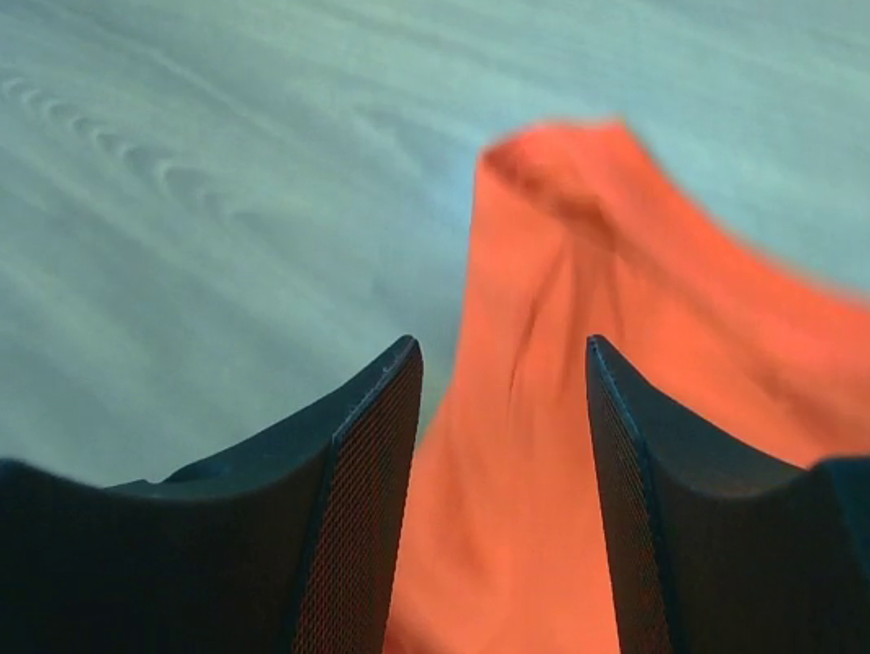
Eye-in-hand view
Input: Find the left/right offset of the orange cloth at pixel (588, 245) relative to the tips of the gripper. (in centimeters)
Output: 3.2 cm right to line up with the orange cloth at pixel (588, 245).
